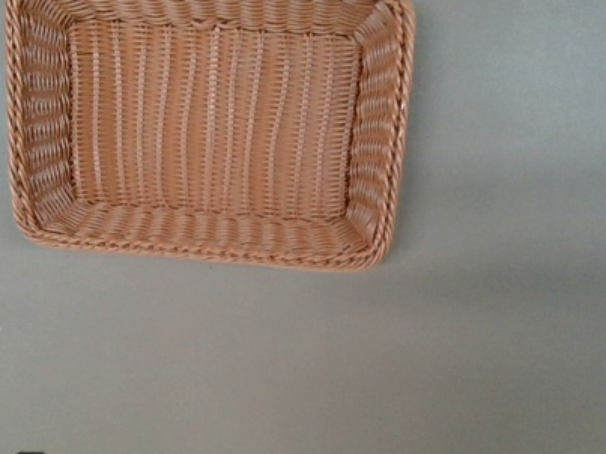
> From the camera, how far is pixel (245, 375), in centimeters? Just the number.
61
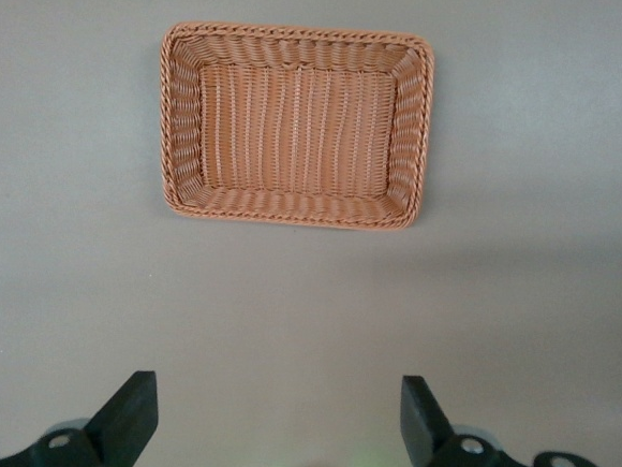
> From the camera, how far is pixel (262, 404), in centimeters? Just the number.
68
